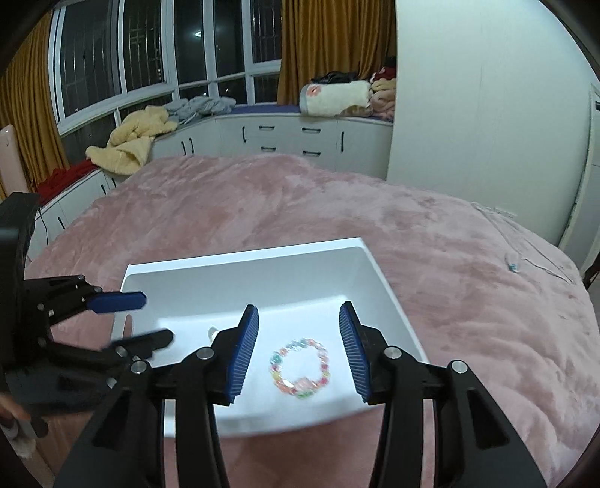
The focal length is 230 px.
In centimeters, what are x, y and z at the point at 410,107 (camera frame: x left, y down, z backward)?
(-48.7, -63.2, -79.3)

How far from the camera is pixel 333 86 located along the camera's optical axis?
1147 millimetres

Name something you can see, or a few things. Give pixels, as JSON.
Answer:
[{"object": "beaded bracelet", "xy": [300, 368]}]

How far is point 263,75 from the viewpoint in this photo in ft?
5.91

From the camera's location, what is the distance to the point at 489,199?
860 mm

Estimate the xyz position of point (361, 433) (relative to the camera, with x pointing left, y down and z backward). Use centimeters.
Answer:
(-6.7, 20.1, -18.6)

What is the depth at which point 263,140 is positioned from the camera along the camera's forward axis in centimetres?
159.8

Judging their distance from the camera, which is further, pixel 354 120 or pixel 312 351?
pixel 354 120

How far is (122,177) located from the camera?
1.08 m

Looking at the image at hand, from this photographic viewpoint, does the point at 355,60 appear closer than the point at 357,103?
No

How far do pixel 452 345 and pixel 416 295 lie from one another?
100 millimetres

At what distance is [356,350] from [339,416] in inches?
7.22

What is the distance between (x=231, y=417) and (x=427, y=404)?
22.9 centimetres

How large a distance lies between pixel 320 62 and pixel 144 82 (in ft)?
5.40

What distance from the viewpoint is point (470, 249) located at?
36.8 cm

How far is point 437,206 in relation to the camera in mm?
496

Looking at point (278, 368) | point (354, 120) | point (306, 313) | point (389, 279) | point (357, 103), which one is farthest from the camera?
point (354, 120)

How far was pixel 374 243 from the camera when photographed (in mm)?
404
